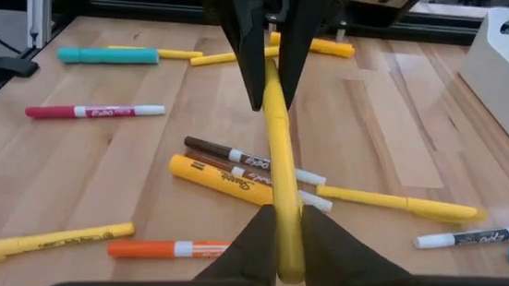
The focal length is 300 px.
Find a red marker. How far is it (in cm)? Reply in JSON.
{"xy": [96, 111], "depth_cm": 30.6}
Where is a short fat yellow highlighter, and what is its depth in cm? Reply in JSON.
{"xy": [220, 180], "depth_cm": 24.8}
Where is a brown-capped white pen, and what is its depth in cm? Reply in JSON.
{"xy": [244, 160], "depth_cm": 27.7}
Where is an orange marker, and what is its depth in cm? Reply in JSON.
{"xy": [174, 248], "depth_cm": 21.3}
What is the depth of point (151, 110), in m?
0.315
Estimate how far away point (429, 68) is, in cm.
42.6
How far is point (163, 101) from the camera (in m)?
0.335
